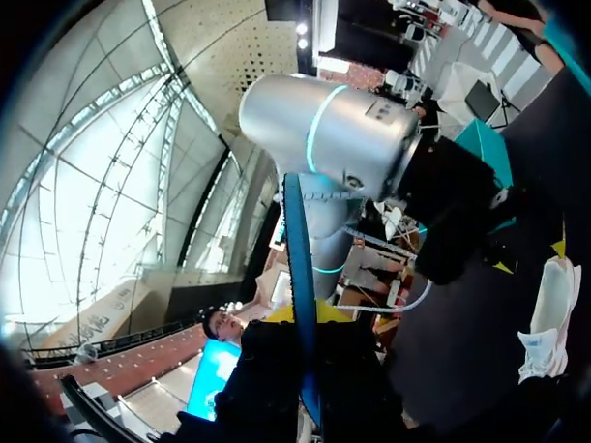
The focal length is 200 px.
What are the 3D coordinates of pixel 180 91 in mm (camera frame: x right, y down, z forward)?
(-2842, -3141, 3603)

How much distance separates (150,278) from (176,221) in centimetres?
163.0

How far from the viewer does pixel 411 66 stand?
12.384 ft

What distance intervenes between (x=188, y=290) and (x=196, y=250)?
1.242 metres

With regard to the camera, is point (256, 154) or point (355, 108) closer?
point (355, 108)

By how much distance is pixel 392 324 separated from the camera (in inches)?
65.60

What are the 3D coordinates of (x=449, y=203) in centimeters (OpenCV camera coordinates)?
(11.8, -1.5, 12.4)

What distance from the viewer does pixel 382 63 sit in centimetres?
416.6

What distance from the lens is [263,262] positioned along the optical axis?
7.522 meters

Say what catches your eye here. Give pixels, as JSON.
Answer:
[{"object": "insole", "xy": [301, 278]}]

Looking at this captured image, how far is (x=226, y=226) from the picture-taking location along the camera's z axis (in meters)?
6.431

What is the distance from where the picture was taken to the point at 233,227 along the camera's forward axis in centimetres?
660.9

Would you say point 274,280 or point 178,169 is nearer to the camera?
point 178,169

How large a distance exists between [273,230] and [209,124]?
173.31 inches

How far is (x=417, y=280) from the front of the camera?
0.779m

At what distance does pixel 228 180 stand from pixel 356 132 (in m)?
6.515

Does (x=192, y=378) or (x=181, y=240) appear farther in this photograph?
(x=181, y=240)

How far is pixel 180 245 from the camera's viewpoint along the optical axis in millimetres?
4984
